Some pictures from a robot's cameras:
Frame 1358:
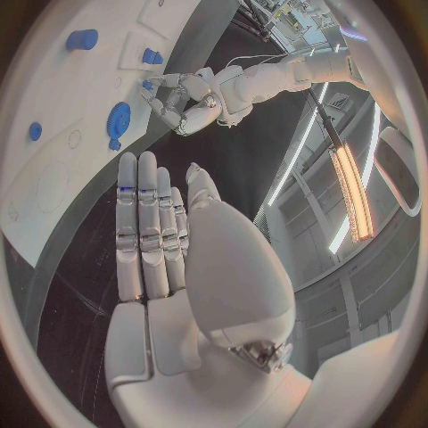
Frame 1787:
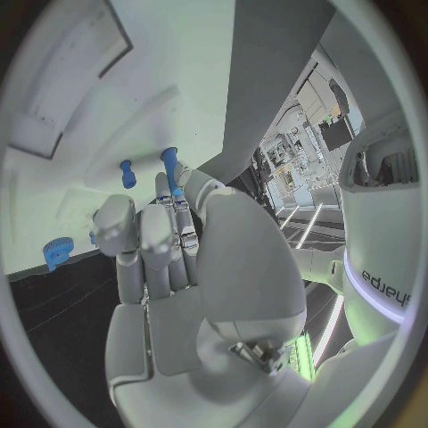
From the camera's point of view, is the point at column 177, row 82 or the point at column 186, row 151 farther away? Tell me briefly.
The point at column 186, row 151 is farther.
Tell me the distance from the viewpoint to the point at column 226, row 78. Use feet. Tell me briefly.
Roughly 0.3ft from the viewpoint.
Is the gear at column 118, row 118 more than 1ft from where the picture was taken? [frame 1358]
No.
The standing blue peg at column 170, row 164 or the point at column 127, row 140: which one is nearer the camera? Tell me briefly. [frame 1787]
The point at column 127, row 140 is the nearer one.
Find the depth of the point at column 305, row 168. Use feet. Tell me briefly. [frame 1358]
That's 7.6ft.
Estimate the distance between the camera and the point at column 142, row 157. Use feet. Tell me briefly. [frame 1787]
Somewhere near 0.4ft.
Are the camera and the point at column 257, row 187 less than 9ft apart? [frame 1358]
Yes.
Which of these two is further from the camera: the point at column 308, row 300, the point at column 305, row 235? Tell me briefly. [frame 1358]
The point at column 305, row 235 is farther.
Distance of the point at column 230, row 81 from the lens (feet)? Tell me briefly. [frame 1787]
Estimated at 0.3ft.
